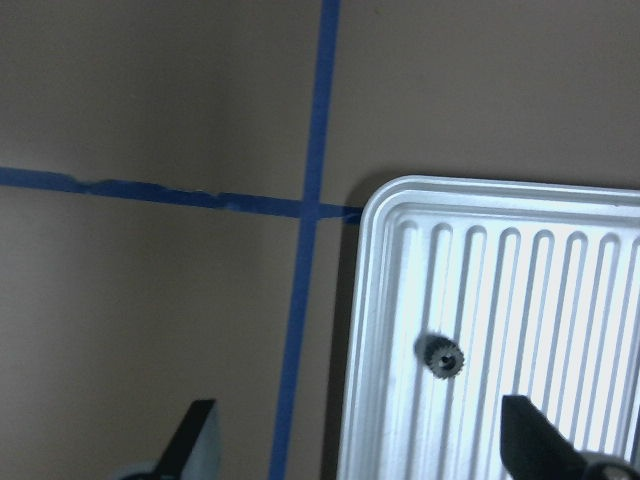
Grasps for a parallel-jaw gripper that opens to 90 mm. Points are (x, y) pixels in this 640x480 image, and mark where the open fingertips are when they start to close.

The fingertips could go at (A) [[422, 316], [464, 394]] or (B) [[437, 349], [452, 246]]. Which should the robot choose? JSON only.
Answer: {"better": "A", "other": "finger_hits_object"}

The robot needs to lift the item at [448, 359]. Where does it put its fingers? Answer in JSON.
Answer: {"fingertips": [[413, 379], [472, 332]]}

